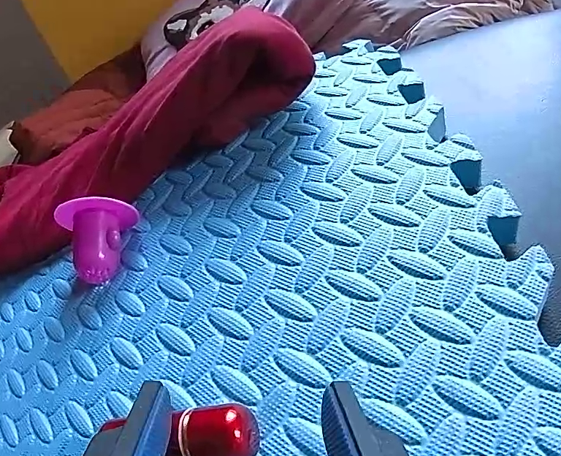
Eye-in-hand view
Given the blue textured foam mat at <292, 275> and the wide round flange at <70, 212>, return the one farther from the camera.
Options: the blue textured foam mat | the wide round flange
the wide round flange
Which would the camera see as farther away: the spot at <375, 411> or the crumpled dark red cloth at <153, 128>?
Options: the spot at <375, 411> | the crumpled dark red cloth at <153, 128>
the crumpled dark red cloth at <153, 128>
The spot at <318, 352> and the spot at <132, 178>: how much farther off is the second one?
Options: 5 inches | 8 inches
5 inches
Is the spot at <177, 46> less than 14 inches out from the lens?
Options: No | Yes
No
Of the two, the spot at <454, 1> and the spot at <27, 216>, which is closest to the camera?
Options: the spot at <454, 1> | the spot at <27, 216>
the spot at <27, 216>
